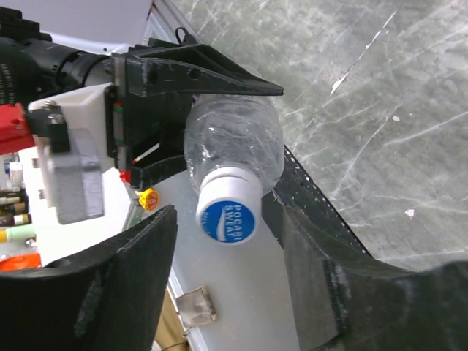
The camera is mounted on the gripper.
1. Determine where the bottle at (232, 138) lies with respect to the gripper's fingertips, reporting x, y, z in inches with camera axes x right, y down, z forward.
0.0, -1.6, 1.6
